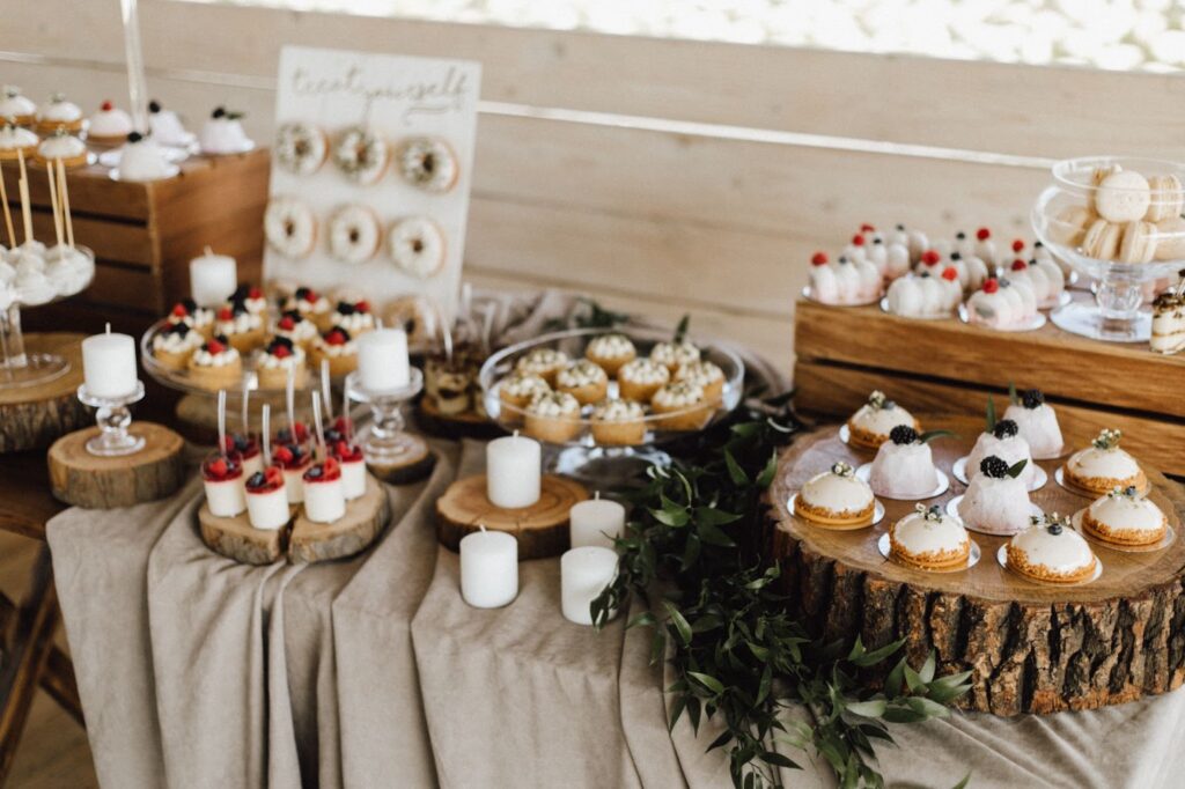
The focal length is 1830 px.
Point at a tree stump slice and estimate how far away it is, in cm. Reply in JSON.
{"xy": [516, 523], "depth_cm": 175.2}
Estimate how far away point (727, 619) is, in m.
1.57
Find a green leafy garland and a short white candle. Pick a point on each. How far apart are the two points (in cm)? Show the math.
Green leafy garland: at (752, 617), depth ~ 156.9 cm
Short white candle: at (584, 580), depth ~ 164.0 cm
Gap in the image plane ~ 14.6 cm
Depth gap = 164.0 - 156.9 = 7.1 cm
Total distance = sqrt(gap in the image plane**2 + depth gap**2) = sqrt(14.6**2 + 7.1**2) = 16.2 cm
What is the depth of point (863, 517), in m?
1.59
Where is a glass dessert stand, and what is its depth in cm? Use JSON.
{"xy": [583, 436], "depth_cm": 185.4}
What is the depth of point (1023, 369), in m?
1.79
